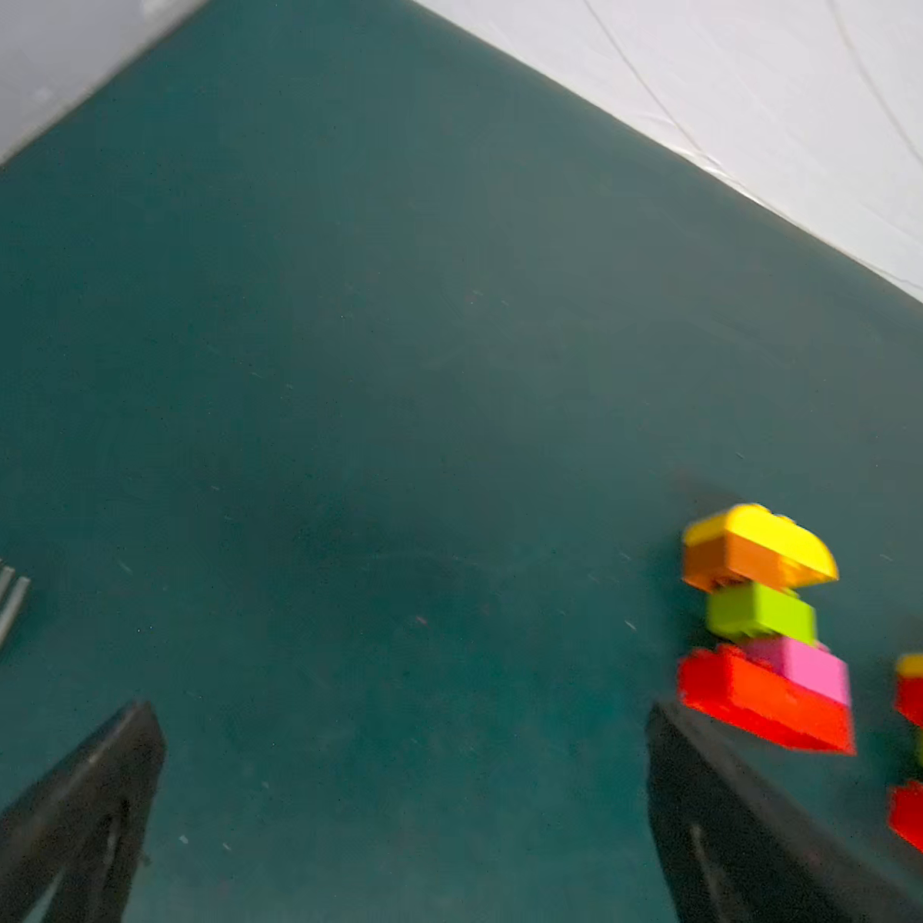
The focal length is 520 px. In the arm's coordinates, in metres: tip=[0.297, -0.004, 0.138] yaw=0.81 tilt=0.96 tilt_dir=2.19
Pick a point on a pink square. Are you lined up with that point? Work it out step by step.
Pink square: at (802, 661)
Where the gripper would land, going straight down: (325, 733)
Offset right in the picture ≈ 0.202 m
Offset up in the picture ≈ 0.025 m
Picture right, in the arm's axes = (cos(yaw), sin(yaw)) = (cos(0.81), sin(0.81)) = (0.689, 0.724)
Picture up, in the arm's axes = (-sin(yaw), cos(yaw)) = (-0.724, 0.689)
Move = offset right * picture right + offset up * picture up = 0.202 * (0.689, 0.724) + 0.025 * (-0.724, 0.689) = (0.121, 0.163) m
Target = tip + move = (0.297, -0.004) + (0.121, 0.163) = (0.418, 0.159) m
Distance to move = sqrt(0.121^2 + 0.163^2) = 0.203 m
Lined up (within 0.02 m)? 0.203 >= 0.02, so no
